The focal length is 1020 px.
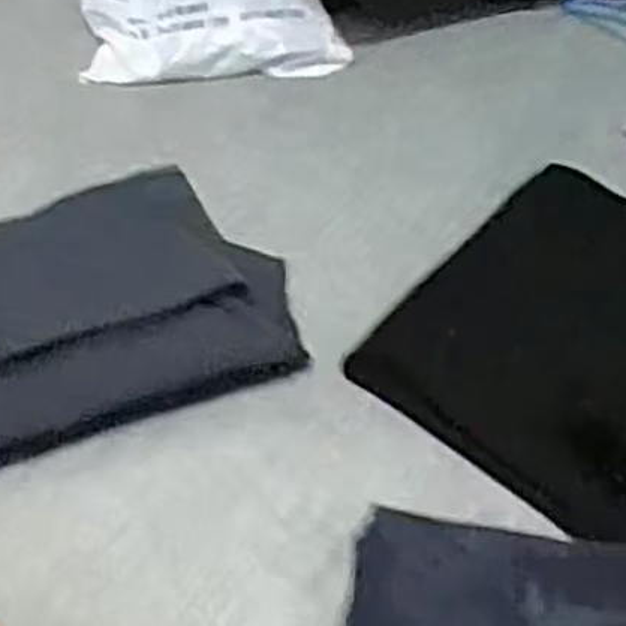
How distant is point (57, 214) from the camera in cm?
64.9

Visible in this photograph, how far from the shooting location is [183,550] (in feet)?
1.835

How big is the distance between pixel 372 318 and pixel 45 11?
45.1cm

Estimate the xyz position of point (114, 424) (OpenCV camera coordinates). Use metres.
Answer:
(-0.118, 0.067, 0.604)

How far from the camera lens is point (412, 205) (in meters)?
0.777

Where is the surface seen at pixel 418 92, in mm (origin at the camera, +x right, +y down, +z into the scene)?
(88, -187, 880)

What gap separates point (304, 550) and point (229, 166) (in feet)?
1.117

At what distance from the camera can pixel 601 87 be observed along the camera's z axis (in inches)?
35.69

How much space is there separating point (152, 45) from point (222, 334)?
35.7 cm

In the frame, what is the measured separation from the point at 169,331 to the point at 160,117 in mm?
298

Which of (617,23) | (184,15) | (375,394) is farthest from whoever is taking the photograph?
(617,23)

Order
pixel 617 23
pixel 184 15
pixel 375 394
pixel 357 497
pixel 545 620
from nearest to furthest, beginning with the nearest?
1. pixel 545 620
2. pixel 357 497
3. pixel 375 394
4. pixel 184 15
5. pixel 617 23

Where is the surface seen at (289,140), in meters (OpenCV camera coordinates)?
(-0.019, -0.137, 0.810)

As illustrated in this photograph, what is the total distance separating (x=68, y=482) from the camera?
57.6 cm

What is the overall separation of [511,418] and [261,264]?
175 mm

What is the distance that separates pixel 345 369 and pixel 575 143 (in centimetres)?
31.5

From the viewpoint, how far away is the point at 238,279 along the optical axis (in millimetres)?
622

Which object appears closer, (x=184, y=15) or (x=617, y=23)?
(x=184, y=15)

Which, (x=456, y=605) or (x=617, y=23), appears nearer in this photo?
(x=456, y=605)

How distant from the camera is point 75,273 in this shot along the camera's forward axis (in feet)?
2.011

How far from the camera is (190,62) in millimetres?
861

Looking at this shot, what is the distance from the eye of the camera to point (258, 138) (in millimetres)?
818

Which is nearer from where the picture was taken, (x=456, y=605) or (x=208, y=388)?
(x=456, y=605)
